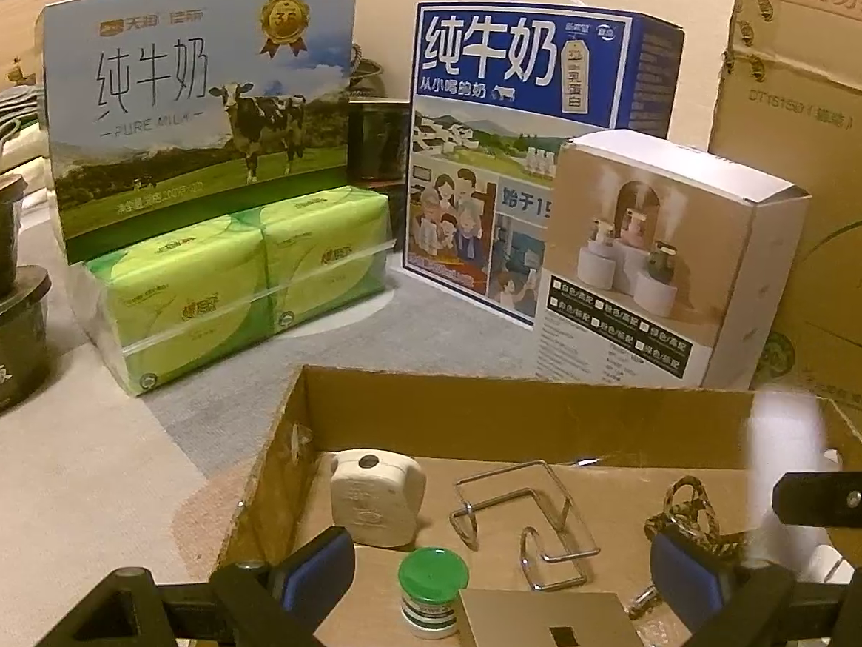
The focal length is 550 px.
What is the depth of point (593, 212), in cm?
31.6
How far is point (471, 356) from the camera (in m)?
0.432
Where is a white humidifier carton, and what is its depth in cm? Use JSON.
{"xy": [598, 257], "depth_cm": 32.7}
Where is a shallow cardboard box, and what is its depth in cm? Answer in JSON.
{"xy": [648, 437], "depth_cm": 32.9}
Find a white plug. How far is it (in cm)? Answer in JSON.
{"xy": [376, 488], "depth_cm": 24.7}
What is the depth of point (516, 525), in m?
0.294
